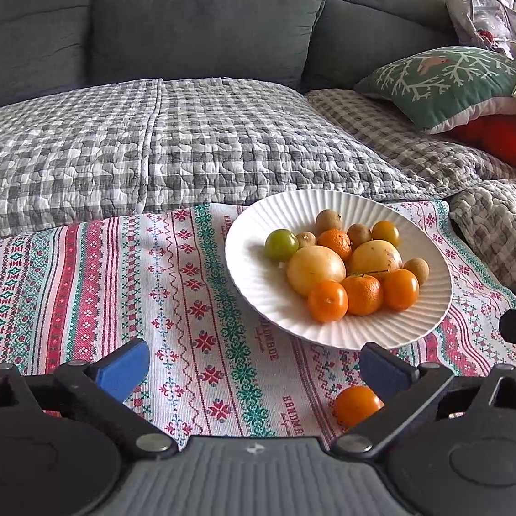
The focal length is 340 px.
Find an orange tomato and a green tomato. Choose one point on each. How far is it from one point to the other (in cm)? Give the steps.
Orange tomato: pixel (327, 298), depth: about 24.2 cm
Green tomato: pixel (281, 244), depth: about 29.6 cm
Offset in the image plane: about 5.1 cm
Depth offset = 29.6 - 24.2 = 5.4 cm
Total distance = sqrt(offset in the image plane^2 + depth offset^2) = sqrt(5.1^2 + 5.4^2) = 7.4 cm
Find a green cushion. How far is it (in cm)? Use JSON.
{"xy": [443, 87], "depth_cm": 46.4}
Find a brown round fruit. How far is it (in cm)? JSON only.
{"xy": [360, 234], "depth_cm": 32.1}
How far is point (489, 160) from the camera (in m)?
0.472
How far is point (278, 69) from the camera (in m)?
0.749
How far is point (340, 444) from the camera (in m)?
0.060
